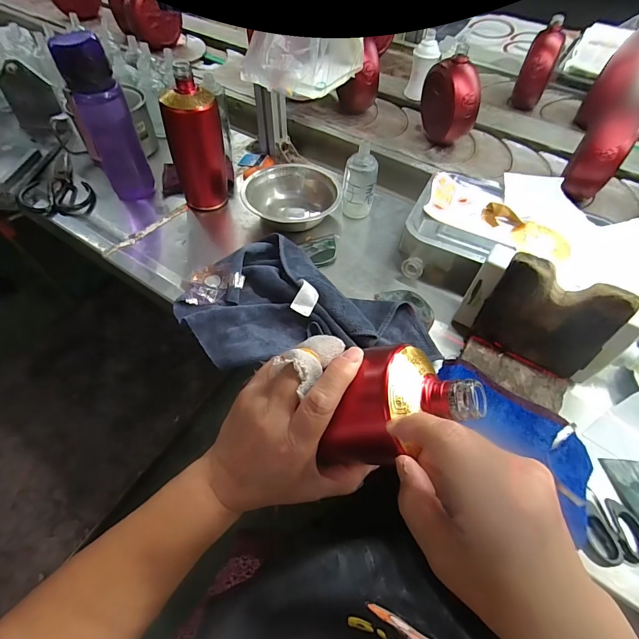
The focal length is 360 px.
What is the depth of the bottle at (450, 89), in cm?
69.5
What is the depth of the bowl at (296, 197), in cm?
62.6
